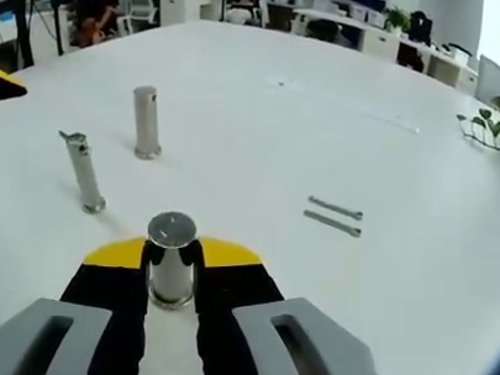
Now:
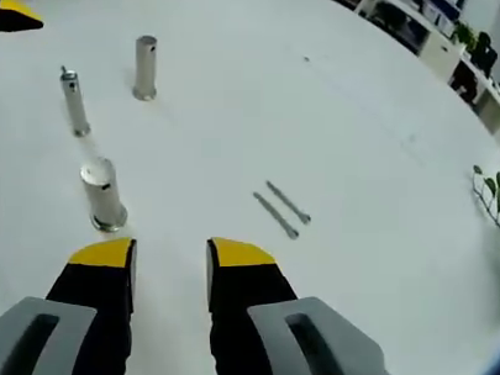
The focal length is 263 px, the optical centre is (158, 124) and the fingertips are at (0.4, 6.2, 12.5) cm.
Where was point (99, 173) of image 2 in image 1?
[177, 231]
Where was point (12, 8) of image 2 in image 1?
out of view
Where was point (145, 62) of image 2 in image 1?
[146, 115]
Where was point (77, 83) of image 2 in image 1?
[86, 146]
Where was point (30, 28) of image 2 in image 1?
[11, 97]
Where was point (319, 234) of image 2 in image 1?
[375, 225]
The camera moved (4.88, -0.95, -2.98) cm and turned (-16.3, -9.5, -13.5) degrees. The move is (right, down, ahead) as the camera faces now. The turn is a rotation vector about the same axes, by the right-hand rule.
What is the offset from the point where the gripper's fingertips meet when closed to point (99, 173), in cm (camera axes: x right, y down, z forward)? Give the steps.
Match in image 1: (177, 231)
Lens distortion: small
With the camera's turn undone = (177, 231) rotated by (16.3, 9.5, 13.5) degrees = (203, 159)
Parallax in x = 203 - 99 = 104 px
Pixels from centre = 203 - 158 = 45 px
Depth = (focal length × move right - pixels from centre × move ahead) / parallax = (263 × 4.88 - 45 × (-2.98)) / 104 = (1283.44 - (-134.1)) / 104 = 1417.54 / 104 = 13.6 cm
Right of the camera = (x - centre x) × depth / focal length = (99 - 158) × 13.6 / 263 = -3.1 cm
Down from the camera = (y - centre y) × depth / focal length = (173 - 124) × 13.6 / 263 = 2.5 cm
From the fingertips = (right, down, depth) - fingertips = (-3.1, 2.5, 13.6) - (0.4, 6.2, 12.5) = (-3.5, -3.7, 1.1) cm
Between the fingers? no
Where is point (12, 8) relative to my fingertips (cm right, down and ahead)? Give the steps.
Match in image 1: out of view, so can't triangulate
Depth by eye ≈ 18.8 cm
Right of the camera ≈ -12.7 cm
Down from the camera ≈ -10.2 cm
From the fingertips = (right, down, depth) - fingertips = (-12.7, -10.2, 18.8) - (0.4, 6.2, 12.5) = (-13.1, -16.4, 6.3) cm
Between the fingers? no
